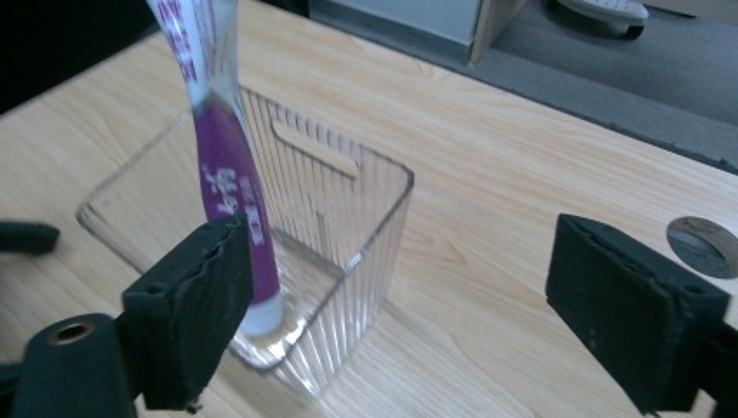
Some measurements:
distance from camera to the point at (322, 356)? Round it.
around 16 cm
How far into the scene is the point at (594, 20), counting from the camera? Round it.
around 157 cm
Is it the case that the point at (632, 39) is closer to the camera than the point at (491, 354)? Write 1 for yes and 0 for no.
0
Quick one: depth of the point at (465, 335)? Round it.
around 23 cm
What's the depth to the point at (603, 349)? Round it.
around 8 cm
Estimate the distance between the camera and the point at (54, 33). Round it.
around 118 cm
Estimate the true distance between the point at (632, 39) and the point at (54, 33). Round it.
around 206 cm
